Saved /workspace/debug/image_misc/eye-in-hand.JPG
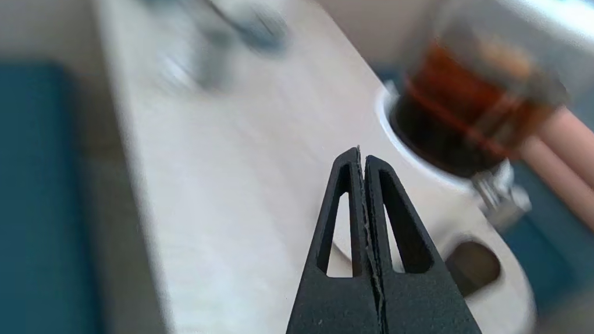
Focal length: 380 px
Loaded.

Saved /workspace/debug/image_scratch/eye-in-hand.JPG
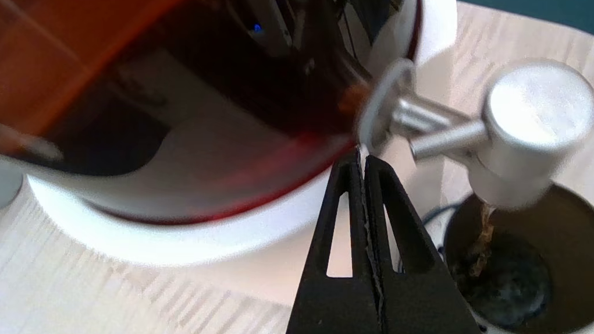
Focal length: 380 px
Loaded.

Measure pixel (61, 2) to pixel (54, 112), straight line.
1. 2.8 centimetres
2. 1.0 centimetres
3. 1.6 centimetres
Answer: 1.
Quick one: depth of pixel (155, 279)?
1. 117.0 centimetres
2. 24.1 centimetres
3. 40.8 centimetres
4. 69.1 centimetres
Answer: 3.
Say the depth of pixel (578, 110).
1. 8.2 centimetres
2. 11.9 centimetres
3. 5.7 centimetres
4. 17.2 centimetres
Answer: 1.
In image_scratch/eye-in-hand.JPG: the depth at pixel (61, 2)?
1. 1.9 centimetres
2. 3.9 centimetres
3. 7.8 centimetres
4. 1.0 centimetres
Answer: 3.
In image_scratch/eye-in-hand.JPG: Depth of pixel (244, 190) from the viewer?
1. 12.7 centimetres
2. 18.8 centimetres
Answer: 1.
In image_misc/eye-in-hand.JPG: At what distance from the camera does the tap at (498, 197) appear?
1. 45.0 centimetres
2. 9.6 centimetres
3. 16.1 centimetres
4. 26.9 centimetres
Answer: 1.
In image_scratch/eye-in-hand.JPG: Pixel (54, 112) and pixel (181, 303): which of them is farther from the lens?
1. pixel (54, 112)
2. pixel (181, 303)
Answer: 2.
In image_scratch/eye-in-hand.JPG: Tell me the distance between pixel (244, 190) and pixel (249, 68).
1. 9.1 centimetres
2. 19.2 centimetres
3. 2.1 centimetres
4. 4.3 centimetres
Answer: 4.
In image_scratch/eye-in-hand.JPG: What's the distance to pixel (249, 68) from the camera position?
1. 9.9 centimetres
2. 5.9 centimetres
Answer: 1.
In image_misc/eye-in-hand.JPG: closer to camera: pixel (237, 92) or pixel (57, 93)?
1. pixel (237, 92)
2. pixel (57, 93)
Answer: 1.
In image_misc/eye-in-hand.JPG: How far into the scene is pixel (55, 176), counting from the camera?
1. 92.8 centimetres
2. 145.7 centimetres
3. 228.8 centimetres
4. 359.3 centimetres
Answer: 1.
